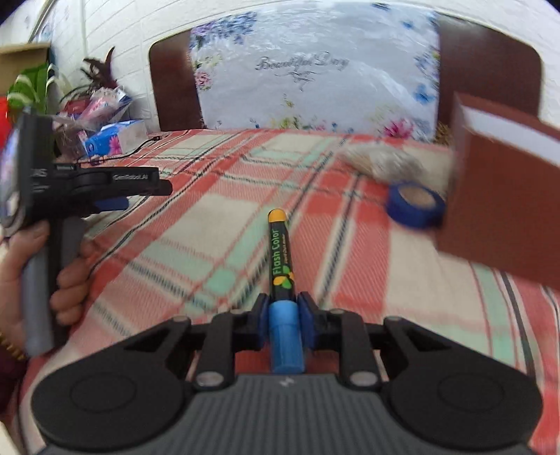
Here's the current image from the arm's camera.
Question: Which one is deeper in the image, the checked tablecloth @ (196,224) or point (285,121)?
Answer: Point (285,121)

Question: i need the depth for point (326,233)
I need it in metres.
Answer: ~0.208 m

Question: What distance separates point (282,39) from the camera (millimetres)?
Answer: ~359 mm

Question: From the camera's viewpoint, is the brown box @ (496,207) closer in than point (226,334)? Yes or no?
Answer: No

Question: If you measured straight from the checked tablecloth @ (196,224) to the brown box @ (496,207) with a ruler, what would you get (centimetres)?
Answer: ~25.0 cm

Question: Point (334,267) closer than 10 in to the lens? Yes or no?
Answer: Yes

